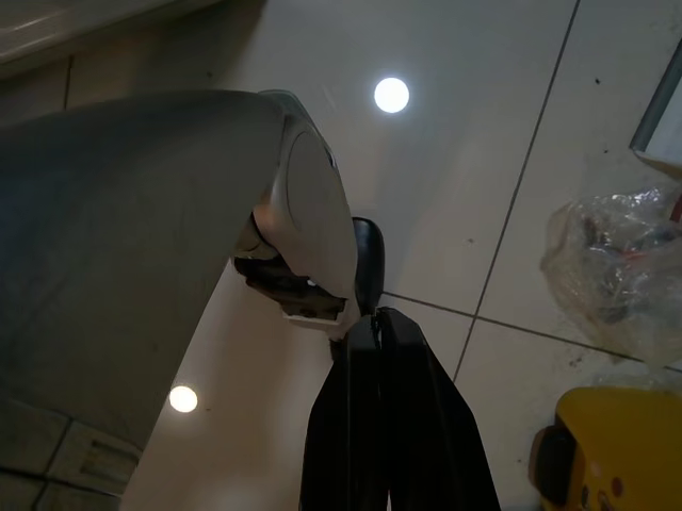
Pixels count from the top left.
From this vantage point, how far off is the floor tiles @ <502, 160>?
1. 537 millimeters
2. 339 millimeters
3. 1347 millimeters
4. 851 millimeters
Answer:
1.
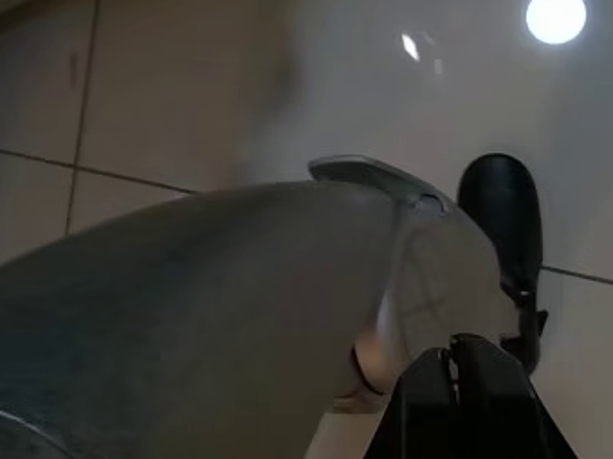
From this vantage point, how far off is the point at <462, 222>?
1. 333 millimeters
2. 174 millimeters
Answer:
1.
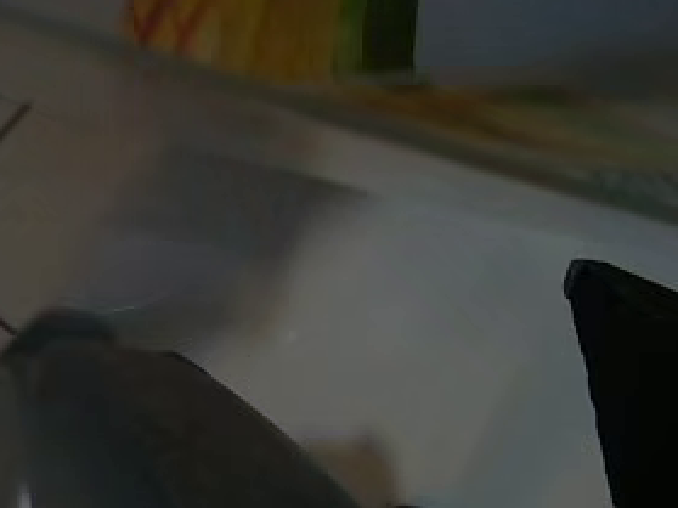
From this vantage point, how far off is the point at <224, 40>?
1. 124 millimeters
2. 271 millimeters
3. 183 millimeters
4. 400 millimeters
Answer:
3.
